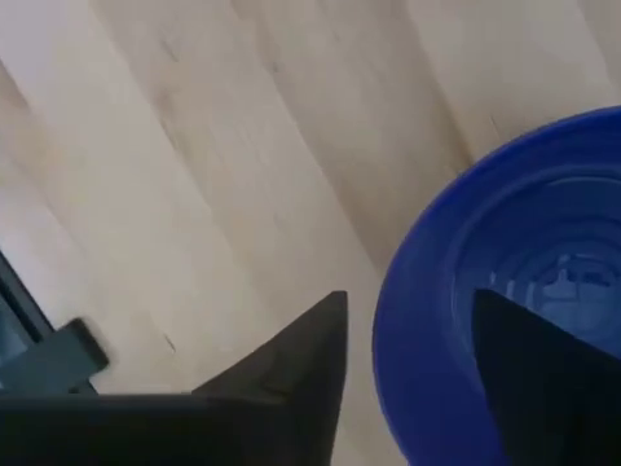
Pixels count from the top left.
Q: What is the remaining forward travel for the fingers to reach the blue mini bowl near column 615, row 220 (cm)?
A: 2.2 centimetres.
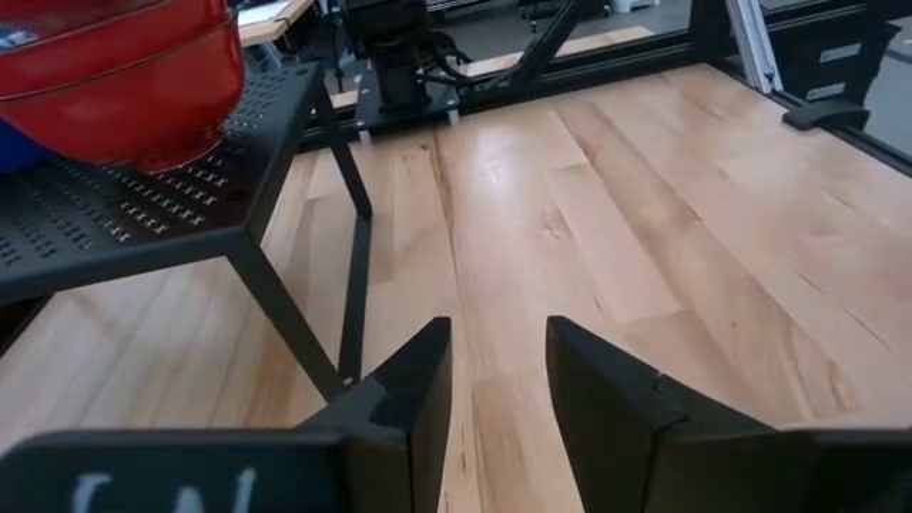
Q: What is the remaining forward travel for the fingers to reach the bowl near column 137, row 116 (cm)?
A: 11.3 centimetres.
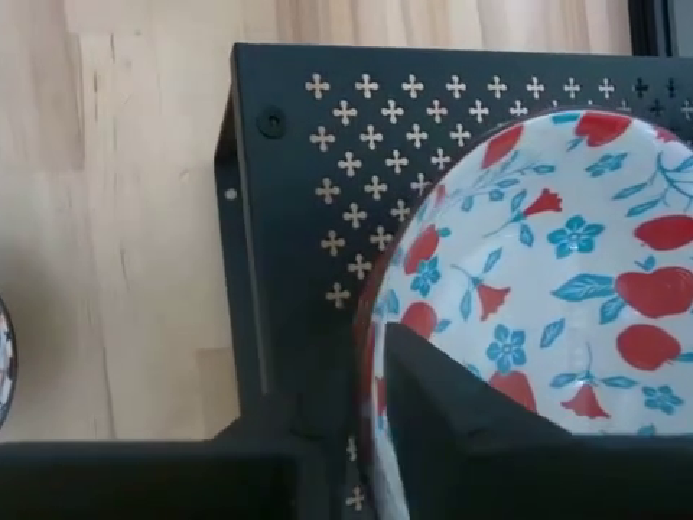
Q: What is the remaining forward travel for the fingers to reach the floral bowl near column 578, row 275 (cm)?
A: 3.5 centimetres.
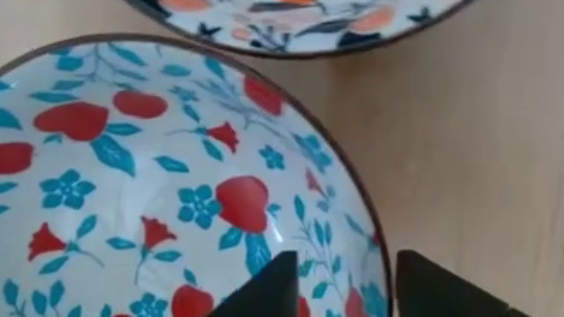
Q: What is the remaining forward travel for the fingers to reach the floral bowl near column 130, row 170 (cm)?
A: 4.6 centimetres.
